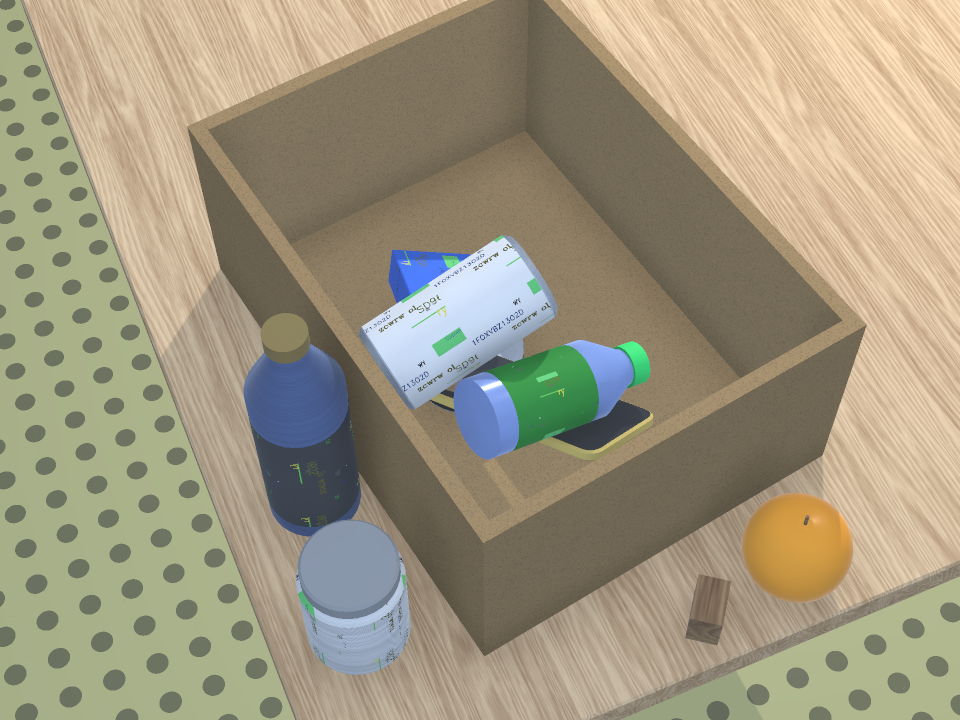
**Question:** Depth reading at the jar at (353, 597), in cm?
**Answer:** 102.0 centimetres

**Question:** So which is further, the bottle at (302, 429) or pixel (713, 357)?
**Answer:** pixel (713, 357)

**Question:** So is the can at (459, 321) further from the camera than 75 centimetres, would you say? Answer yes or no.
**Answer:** yes

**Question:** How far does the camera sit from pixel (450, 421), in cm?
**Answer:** 121.0 centimetres

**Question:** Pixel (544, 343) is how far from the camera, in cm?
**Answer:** 125.0 centimetres

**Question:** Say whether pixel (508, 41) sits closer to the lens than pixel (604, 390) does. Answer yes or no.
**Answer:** no

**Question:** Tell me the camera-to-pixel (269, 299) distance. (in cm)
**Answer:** 118.3 centimetres

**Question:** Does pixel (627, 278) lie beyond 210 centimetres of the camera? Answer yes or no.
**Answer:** no

